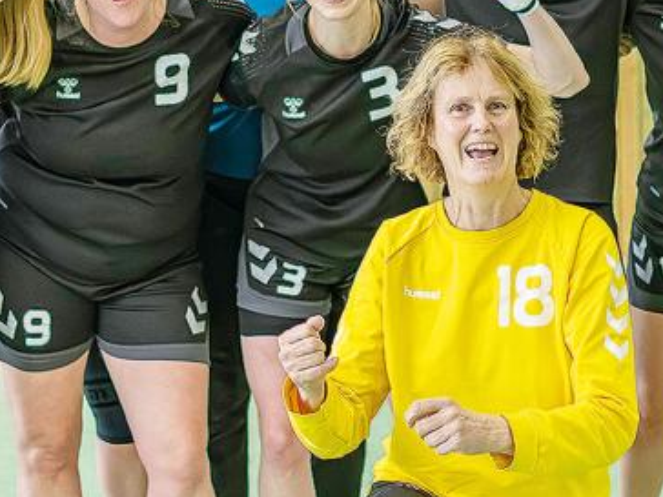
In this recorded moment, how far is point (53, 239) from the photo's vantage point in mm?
3317

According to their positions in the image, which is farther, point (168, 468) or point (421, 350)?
point (168, 468)

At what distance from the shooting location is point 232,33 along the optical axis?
3.38 metres

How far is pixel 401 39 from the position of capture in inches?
132

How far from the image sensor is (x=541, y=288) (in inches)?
103

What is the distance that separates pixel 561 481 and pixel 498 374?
0.20 m

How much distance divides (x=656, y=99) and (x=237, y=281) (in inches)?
41.2

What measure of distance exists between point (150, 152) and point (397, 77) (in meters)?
0.53

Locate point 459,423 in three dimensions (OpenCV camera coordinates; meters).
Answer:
(0.18, 0.25, 2.27)

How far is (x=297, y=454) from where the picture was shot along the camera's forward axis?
3449 mm

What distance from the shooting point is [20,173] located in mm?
3349

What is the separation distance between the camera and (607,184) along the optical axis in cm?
371

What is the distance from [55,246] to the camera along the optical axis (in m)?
3.31

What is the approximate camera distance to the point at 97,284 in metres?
3.33

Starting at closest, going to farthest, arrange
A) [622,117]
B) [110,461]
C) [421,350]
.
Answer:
[421,350] → [110,461] → [622,117]

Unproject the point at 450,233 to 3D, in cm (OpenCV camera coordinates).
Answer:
(20, -2, 268)

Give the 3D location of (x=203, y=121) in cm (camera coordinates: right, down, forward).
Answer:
(-27, -27, 337)

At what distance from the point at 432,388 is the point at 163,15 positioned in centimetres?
111

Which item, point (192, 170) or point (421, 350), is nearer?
point (421, 350)

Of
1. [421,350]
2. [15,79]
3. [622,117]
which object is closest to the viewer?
[421,350]

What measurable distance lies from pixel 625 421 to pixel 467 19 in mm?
1414

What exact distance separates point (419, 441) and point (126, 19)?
113 centimetres
